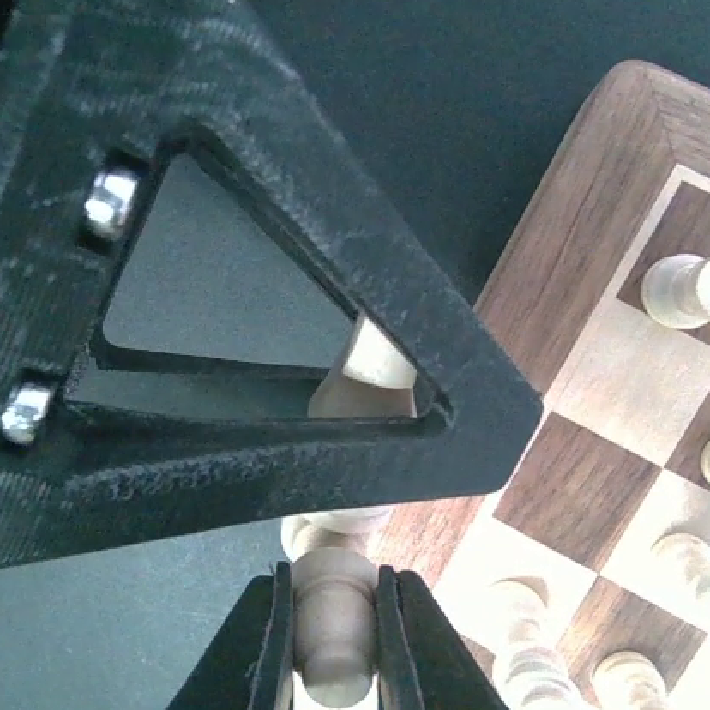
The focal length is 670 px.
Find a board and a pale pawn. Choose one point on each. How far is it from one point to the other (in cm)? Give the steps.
Board: pixel (666, 167), depth ≈ 15.5 cm
Pale pawn: pixel (688, 290), depth ≈ 13.4 cm
Gap across the image ≈ 3.2 cm
Depth gap = 15.5 - 13.4 = 2.1 cm
Straight-line distance = √(gap across the image² + depth gap²) = √(3.2² + 2.1²) = 3.8 cm
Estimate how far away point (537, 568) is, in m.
0.167
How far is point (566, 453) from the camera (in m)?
0.163
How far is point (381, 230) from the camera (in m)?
0.074
